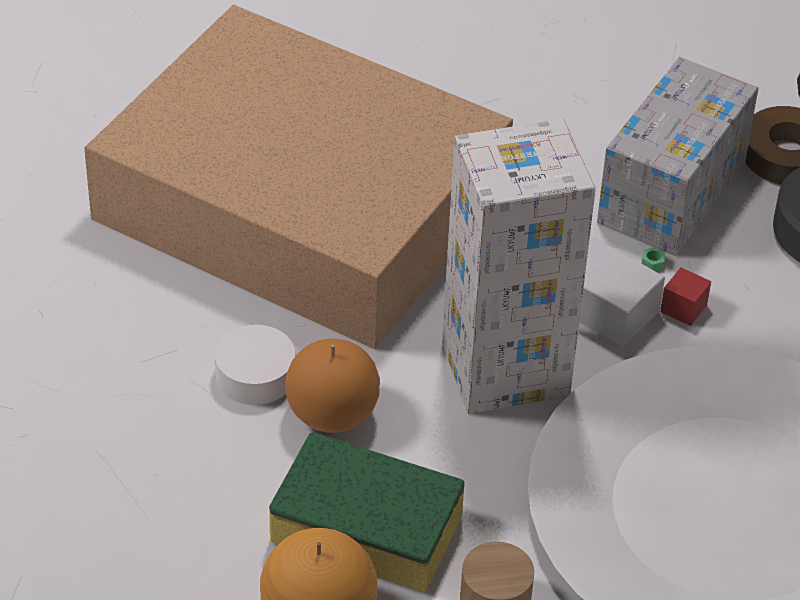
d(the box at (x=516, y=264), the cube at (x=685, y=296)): 0.19 m
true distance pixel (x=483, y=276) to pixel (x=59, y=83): 0.48 m
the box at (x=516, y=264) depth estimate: 1.49 m
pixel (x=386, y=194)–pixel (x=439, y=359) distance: 0.12 m
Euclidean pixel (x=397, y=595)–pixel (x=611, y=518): 0.15 m
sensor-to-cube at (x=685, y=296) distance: 1.64 m
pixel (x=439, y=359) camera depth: 1.62 m
